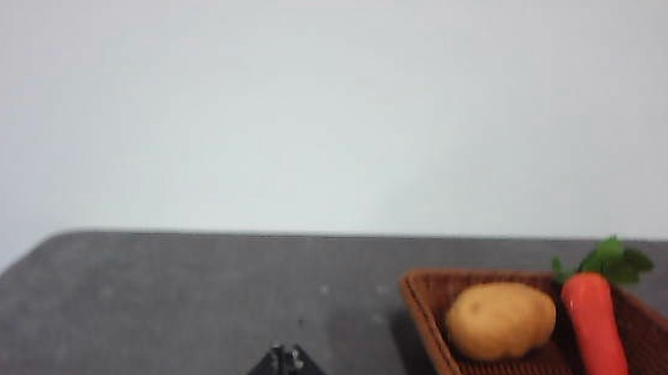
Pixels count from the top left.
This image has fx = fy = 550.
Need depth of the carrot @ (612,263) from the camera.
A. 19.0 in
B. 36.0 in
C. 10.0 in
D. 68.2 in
A
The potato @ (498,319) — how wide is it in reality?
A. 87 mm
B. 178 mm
A
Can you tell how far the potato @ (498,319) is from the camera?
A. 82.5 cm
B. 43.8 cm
B
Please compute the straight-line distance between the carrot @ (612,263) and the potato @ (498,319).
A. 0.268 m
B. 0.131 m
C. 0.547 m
B
